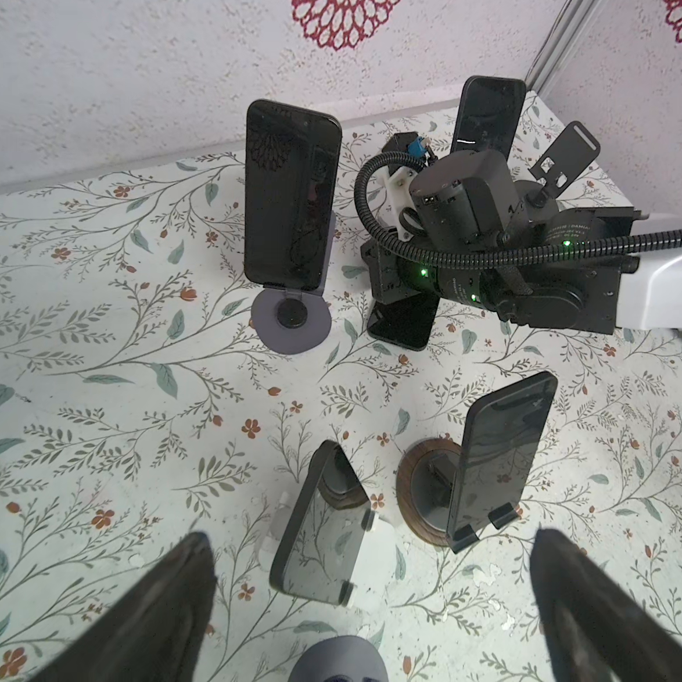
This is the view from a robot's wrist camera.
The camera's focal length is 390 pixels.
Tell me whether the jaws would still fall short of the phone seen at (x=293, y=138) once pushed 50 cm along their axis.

nope

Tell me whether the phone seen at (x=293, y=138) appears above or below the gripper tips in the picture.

above

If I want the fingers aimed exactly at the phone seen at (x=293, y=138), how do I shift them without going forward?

left 6.1 cm, up 7.6 cm

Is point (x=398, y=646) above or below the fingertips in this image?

below

